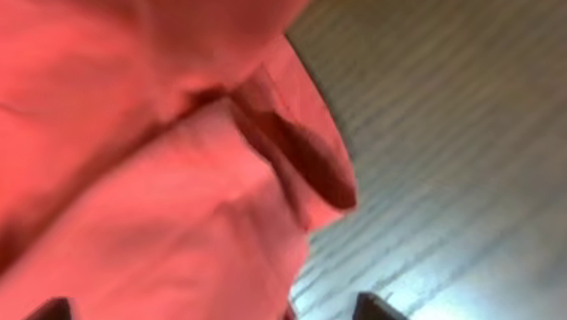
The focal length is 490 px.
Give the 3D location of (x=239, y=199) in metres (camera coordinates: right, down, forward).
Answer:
(-0.017, 0.015, 0.181)

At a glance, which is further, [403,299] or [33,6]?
[403,299]

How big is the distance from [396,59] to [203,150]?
0.076 m

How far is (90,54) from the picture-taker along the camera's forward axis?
0.171 m

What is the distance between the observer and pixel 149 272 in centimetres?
19.1

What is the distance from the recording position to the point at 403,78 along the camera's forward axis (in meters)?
0.180

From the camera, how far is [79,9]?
165 millimetres

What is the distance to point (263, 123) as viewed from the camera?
0.180 meters

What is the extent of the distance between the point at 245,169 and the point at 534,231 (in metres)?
0.109

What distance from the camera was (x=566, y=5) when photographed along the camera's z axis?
174 mm

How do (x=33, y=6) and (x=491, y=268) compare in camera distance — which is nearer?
(x=33, y=6)

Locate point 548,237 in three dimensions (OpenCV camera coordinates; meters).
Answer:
(0.096, 0.028, 0.194)

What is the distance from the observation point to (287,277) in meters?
0.196

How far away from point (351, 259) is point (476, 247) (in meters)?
0.046

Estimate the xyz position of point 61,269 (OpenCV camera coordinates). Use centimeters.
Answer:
(-9.0, 4.5, 18.7)

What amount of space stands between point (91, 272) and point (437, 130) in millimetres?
145

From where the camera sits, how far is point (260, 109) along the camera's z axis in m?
0.179

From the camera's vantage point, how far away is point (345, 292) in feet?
0.661

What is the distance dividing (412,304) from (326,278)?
35 mm

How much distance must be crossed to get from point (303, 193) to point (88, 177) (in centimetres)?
8.5

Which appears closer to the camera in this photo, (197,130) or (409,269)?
(197,130)
